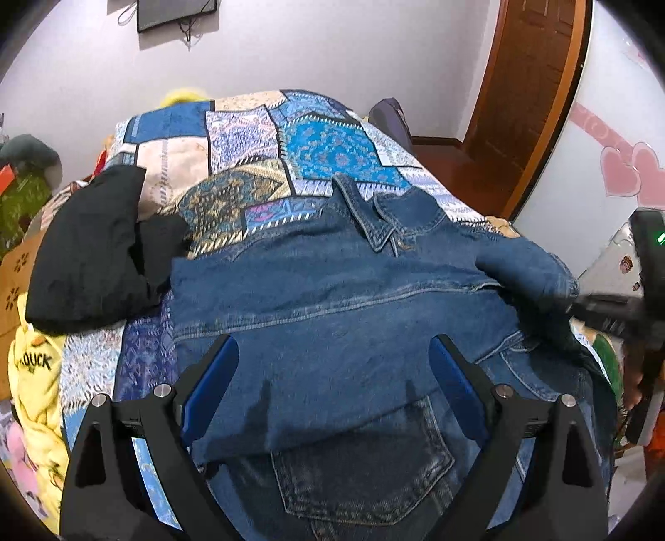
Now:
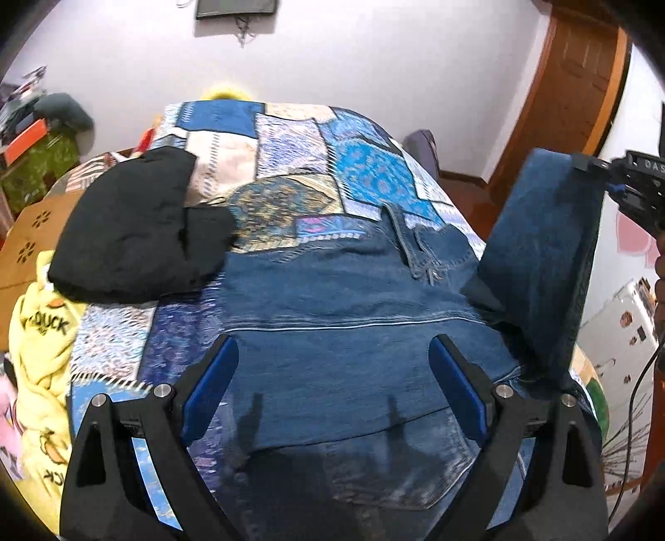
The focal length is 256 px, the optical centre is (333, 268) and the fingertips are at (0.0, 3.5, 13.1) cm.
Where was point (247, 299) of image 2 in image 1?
[194, 305]
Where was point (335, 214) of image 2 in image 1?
[283, 197]
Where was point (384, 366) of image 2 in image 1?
[337, 360]
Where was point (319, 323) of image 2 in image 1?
[265, 319]
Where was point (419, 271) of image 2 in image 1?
[380, 243]
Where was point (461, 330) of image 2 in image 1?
[434, 304]
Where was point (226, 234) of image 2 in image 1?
[178, 241]
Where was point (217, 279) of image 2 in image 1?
[171, 288]
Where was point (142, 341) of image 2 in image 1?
[115, 363]
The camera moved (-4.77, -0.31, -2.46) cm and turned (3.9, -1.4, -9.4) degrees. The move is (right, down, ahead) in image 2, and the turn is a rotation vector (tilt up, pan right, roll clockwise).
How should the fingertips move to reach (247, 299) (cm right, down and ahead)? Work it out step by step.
Match in image 1: (194, 305)
Lens distortion: too large to triangulate
Estimated depth ≈ 23.7 cm
Right of the camera ≈ -8.3 cm
Down from the camera ≈ 3.0 cm
From the fingertips = (right, down, depth) - fingertips = (-8.3, 3.0, 23.7) - (0.0, 3.5, 13.1) = (-8.3, -0.5, 10.6) cm
Between the fingers? no
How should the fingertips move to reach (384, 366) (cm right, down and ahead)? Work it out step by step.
Match in image 1: (337, 360)
Lens distortion: small
With the camera's turn undone = (337, 360) rotated by (-3.9, 1.4, 9.4) degrees = (326, 380)
Disparity in x = 326 - 384 = -58 px
Pixels from centre = 326 - 333 = -7 px
Depth = (focal length · move right - pixels from centre · move ahead) / disparity = (256 · (-4.77) - (-7) · (-2.46)) / (-58) = (-1221.12 - 17.22) / (-58) = -1238.34 / (-58) = 21.4 cm
Right of the camera ≈ 4.6 cm
Down from the camera ≈ 8.7 cm
From the fingertips = (right, down, depth) - fingertips = (4.6, 8.7, 21.4) - (0.0, 3.5, 13.1) = (4.6, 5.2, 8.3) cm
Between the fingers? no
